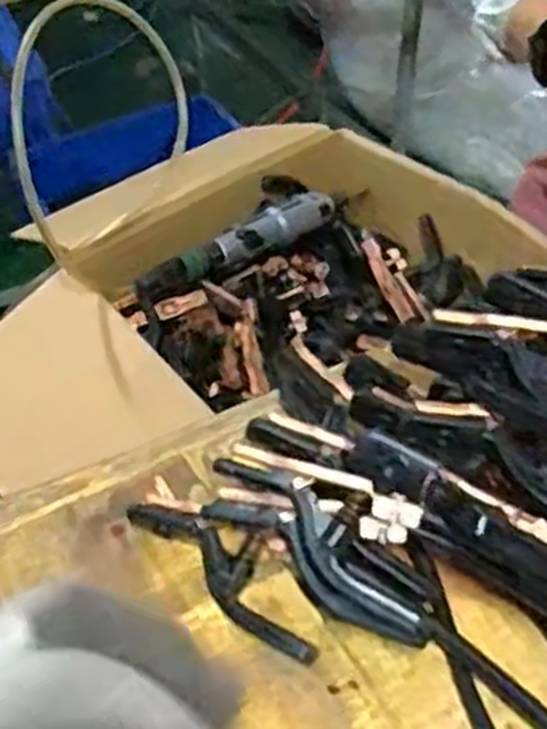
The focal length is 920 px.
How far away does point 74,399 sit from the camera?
0.843m

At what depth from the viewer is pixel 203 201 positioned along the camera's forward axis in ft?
3.091

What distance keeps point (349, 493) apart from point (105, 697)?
256 mm

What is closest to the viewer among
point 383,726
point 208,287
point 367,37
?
point 383,726

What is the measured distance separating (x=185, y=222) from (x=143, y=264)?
6.6 centimetres

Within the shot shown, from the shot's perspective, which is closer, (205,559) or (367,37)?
(205,559)

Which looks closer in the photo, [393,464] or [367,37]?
[393,464]

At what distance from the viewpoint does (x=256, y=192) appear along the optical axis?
0.971 m

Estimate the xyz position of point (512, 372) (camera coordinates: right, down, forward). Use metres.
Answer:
(0.122, 0.001, 0.511)

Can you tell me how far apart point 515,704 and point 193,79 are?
7.291 feet

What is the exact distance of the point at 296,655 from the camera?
488 millimetres

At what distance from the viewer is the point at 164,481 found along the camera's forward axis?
21.82 inches

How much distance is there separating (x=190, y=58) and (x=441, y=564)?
2248mm

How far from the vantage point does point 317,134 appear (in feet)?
3.245

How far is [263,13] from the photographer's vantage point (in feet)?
8.845

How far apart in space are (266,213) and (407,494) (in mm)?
514

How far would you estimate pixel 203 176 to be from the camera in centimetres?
95.4

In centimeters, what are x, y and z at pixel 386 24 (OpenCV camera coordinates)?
(25.0, -74.5, 199.2)

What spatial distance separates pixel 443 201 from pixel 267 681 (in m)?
0.628

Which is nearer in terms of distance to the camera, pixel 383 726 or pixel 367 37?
pixel 383 726

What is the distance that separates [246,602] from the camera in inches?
20.08

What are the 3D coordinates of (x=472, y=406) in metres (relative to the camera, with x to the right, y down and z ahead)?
(0.101, 0.019, 0.511)

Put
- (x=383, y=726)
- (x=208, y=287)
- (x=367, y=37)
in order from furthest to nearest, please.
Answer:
(x=367, y=37) > (x=208, y=287) > (x=383, y=726)
